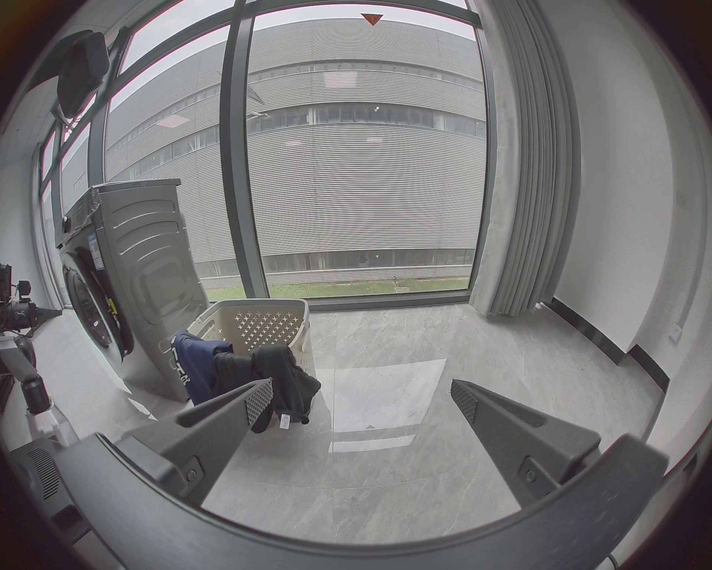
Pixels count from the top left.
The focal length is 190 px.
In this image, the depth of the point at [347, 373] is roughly 77 centimeters.
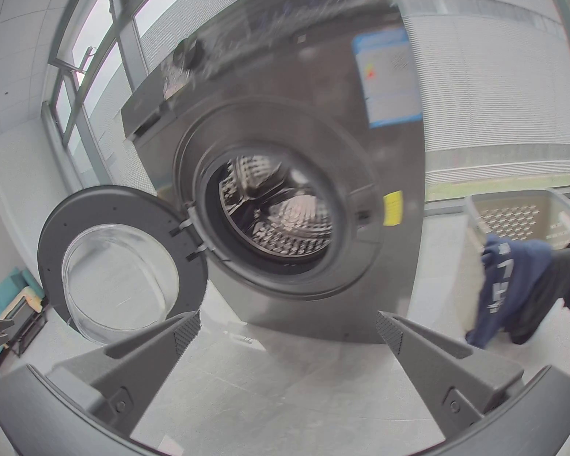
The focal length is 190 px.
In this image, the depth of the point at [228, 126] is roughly 28 centimeters.
